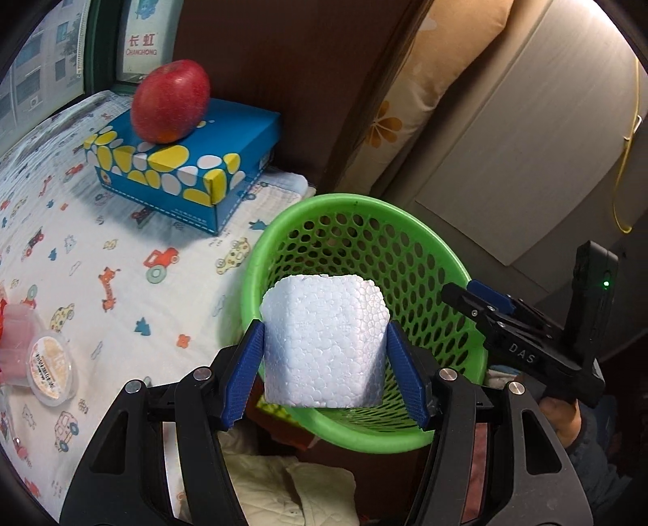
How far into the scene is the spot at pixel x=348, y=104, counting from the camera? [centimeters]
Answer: 25.6
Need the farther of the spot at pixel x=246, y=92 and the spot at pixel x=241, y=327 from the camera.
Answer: spot at pixel x=246, y=92
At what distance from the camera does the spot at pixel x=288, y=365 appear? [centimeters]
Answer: 9.9
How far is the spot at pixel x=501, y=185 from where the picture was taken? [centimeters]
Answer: 45.6
